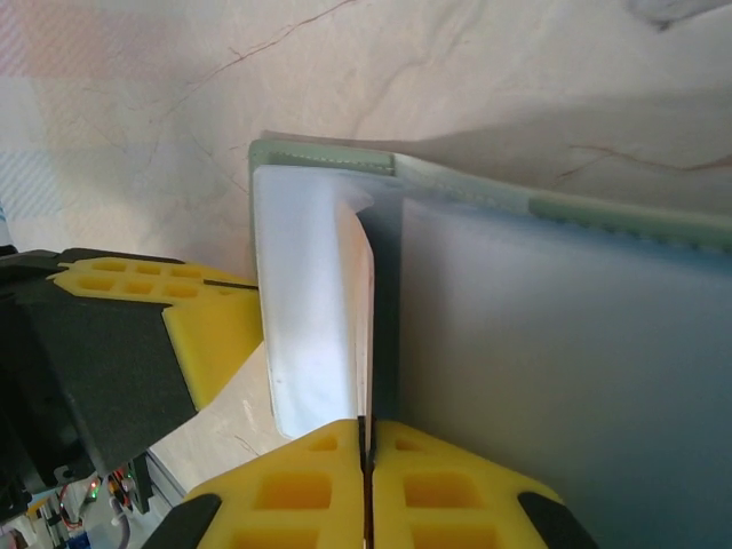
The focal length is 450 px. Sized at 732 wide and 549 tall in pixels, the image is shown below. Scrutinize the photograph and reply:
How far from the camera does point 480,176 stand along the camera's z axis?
9.1 centimetres

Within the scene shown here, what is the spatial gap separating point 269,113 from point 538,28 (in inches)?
3.20

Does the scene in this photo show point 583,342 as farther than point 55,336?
No

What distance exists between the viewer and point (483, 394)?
99 mm

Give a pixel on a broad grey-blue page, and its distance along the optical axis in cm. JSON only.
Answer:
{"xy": [549, 389], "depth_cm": 8.7}

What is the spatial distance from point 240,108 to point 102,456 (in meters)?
0.113

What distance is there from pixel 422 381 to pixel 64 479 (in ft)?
0.365

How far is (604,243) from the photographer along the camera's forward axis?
7.5 centimetres

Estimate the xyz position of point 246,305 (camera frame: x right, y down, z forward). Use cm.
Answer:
(-3.7, 1.0, 14.6)

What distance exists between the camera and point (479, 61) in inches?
3.35

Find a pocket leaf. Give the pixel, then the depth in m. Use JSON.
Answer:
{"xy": [310, 310], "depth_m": 0.133}

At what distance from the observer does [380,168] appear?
108 mm

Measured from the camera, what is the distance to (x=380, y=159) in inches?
4.24

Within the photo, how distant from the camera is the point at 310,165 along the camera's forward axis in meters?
0.126

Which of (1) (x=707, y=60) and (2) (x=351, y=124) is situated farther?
(2) (x=351, y=124)

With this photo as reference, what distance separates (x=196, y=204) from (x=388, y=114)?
0.107 metres

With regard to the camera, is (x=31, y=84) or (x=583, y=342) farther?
(x=31, y=84)

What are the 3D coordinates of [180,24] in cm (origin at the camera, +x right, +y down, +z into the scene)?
(-6.3, -8.8, 15.5)

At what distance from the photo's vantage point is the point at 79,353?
11.9cm
